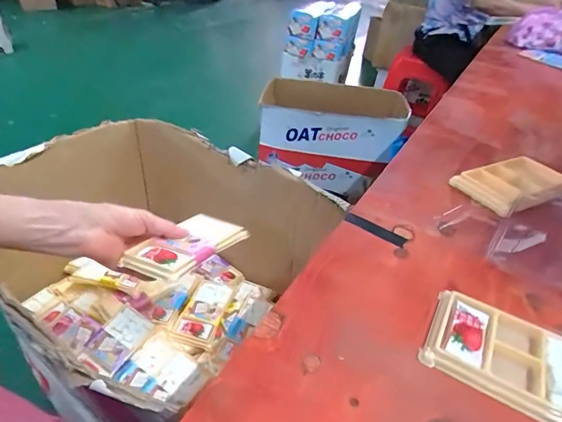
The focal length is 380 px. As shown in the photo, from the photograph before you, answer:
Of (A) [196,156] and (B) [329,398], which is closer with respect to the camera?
(B) [329,398]

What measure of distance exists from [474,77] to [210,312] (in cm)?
76.2

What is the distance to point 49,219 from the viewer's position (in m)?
0.34

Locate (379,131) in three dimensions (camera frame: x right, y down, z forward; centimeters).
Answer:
(36.0, -29.4, 140.2)

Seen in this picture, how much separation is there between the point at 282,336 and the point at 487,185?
33.6 cm

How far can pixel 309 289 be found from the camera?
0.33m

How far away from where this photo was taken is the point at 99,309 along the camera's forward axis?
0.66 m

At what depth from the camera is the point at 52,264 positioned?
2.351 feet

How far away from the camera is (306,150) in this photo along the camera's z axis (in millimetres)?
1521

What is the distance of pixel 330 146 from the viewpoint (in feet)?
4.83

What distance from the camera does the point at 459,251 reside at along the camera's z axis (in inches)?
15.35

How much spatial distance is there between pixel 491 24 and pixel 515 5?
0.541ft

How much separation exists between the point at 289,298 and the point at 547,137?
1.947 feet

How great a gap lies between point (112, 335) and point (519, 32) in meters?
1.46

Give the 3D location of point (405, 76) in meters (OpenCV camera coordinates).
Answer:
(0.711, -0.771, 2.188)

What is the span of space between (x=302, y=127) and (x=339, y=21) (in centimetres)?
122.3

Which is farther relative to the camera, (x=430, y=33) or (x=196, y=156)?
(x=430, y=33)

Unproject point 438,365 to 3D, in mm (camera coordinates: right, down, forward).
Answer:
(114, 112, 280)

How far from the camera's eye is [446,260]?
376mm

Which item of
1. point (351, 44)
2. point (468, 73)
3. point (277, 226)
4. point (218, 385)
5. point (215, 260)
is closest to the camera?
point (218, 385)

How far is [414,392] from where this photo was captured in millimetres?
263

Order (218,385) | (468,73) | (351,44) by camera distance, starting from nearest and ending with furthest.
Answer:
(218,385) < (468,73) < (351,44)

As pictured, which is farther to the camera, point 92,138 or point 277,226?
point 92,138
